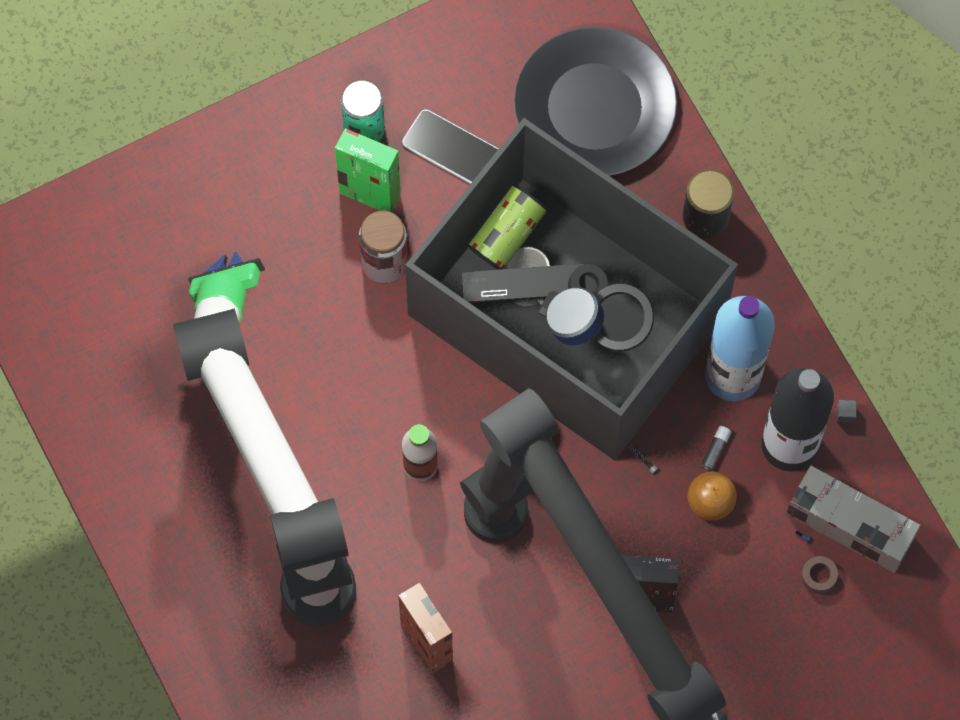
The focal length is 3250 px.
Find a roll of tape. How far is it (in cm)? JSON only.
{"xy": [824, 564], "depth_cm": 494.5}
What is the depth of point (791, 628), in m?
4.93
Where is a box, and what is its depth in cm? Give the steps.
Location: (516, 283)
Endpoints: (462, 288), (567, 280)
Apparent span = √((567 − 462)² + (288 − 280)²) = 105 px
Actual span ≈ 16.1 cm
Depth = focal length × actual span / apparent span = 3250 × 16.1 / 105 = 498.3 cm
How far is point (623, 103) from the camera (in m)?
5.21
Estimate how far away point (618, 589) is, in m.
4.47
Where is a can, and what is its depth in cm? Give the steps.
Location: (708, 203)
Endpoints: (685, 199), (730, 208)
Apparent span = √((730 − 685)² + (208 − 199)²) = 46 px
Actual span ≈ 7.1 cm
Depth = focal length × actual span / apparent span = 3250 × 7.1 / 46 = 501.6 cm
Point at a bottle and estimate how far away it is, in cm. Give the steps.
Location: (739, 348)
Endpoints: (711, 342), (767, 354)
Apparent span = √((767 − 711)² + (354 − 342)²) = 57 px
Actual span ≈ 8.7 cm
Depth = focal length × actual span / apparent span = 3250 × 8.7 / 57 = 496.1 cm
